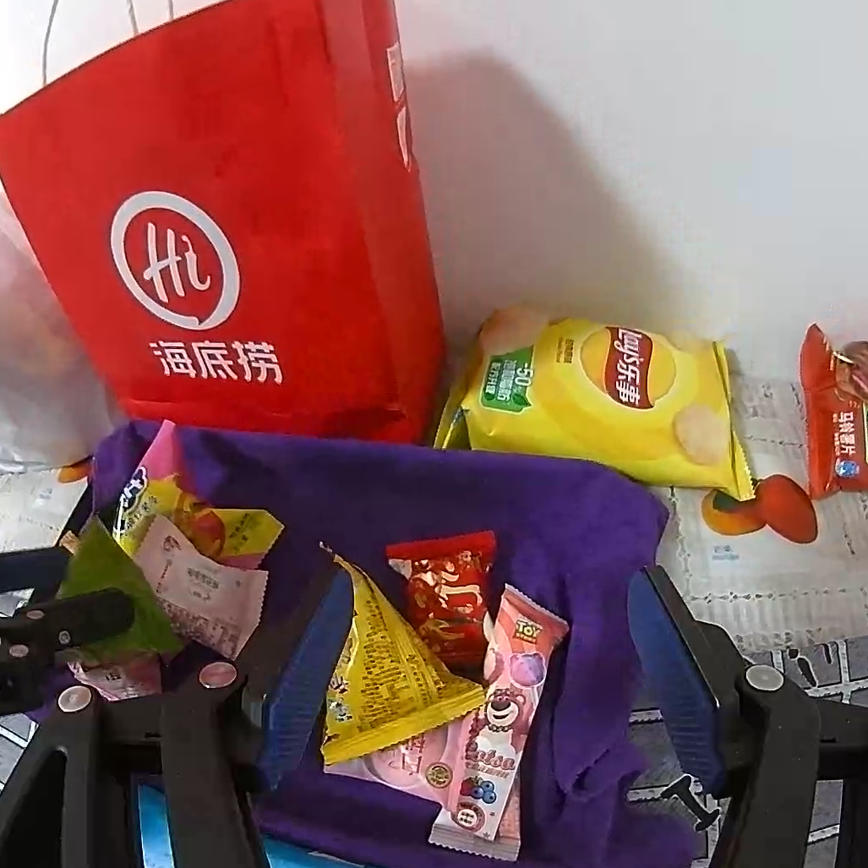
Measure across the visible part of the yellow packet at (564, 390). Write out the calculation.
Real size ≈ 16.4 cm
Opposite edges: (466, 373), (731, 421)
Size in pixels = √((731 - 466)² + (421 - 373)²) = 269 px
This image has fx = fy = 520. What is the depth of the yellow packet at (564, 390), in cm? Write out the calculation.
Depth = focal length · real size / size in pixels = 520 · 16.4 / 269 = 31.7 cm
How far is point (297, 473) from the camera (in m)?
0.298
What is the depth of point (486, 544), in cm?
26.2
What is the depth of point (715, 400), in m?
0.302
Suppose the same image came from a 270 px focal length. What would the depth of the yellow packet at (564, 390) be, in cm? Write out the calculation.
Depth = focal length · real size / size in pixels = 270 · 16.4 / 269 = 16.5 cm
